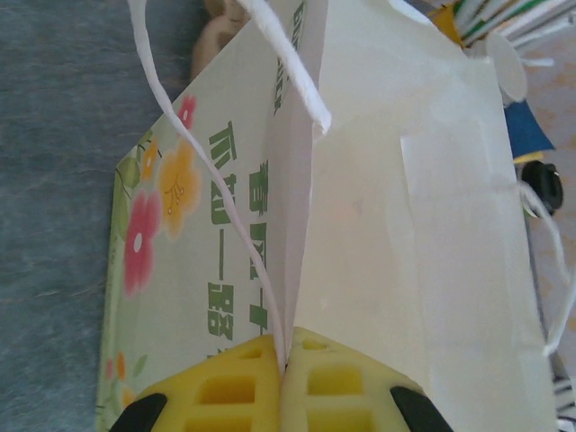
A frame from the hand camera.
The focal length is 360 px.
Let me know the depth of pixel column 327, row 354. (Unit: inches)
3.0 in

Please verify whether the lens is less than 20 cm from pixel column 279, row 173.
Yes

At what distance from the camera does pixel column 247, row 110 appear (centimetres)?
8.7 cm

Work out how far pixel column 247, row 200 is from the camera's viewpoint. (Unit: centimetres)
8.2 cm

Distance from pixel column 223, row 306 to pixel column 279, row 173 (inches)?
1.6 in

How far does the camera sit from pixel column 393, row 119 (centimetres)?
16.6 cm

